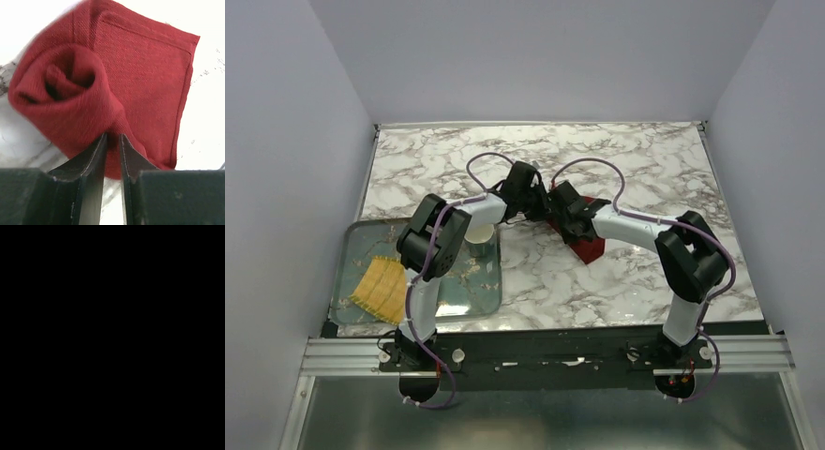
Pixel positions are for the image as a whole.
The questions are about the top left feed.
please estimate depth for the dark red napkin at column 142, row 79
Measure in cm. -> around 17.5cm
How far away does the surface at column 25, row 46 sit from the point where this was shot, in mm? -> around 108mm
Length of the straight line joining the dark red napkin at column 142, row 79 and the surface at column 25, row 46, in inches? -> around 4.1in
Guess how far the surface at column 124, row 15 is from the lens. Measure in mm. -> around 140mm
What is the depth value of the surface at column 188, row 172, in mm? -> around 33mm
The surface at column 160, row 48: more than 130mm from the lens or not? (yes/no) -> yes
